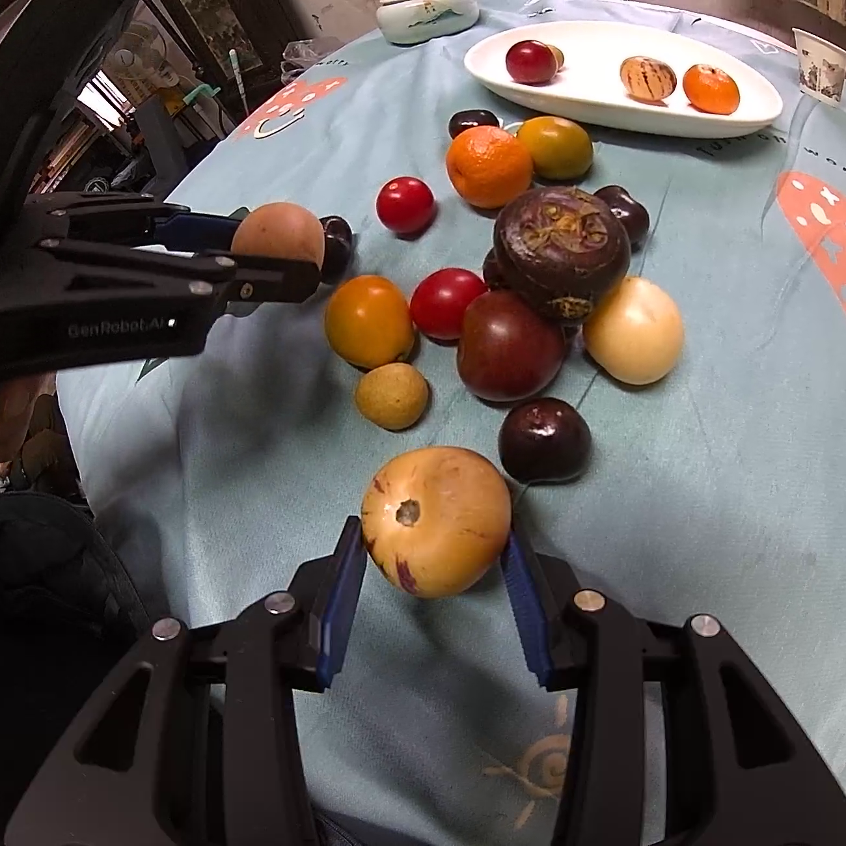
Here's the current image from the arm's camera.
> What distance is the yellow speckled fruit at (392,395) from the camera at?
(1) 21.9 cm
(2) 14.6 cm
(2)
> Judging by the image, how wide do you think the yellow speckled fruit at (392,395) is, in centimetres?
2.7 cm
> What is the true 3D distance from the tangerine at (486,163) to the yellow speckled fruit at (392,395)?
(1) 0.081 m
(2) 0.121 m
(2)
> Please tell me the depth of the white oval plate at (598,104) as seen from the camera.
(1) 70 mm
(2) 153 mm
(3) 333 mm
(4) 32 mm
(2)
